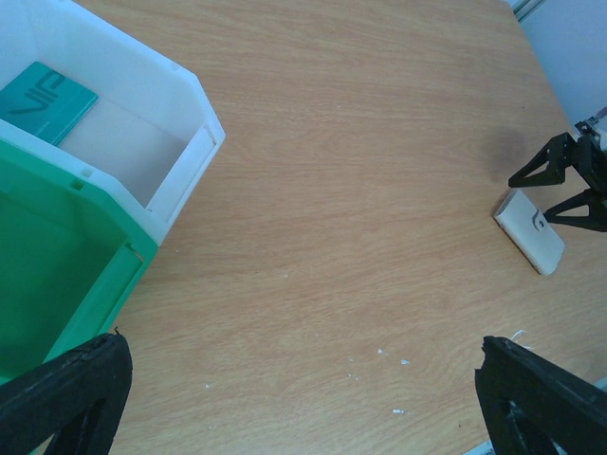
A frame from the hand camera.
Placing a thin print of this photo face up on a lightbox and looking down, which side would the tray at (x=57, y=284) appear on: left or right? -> left
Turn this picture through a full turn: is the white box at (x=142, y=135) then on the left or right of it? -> left
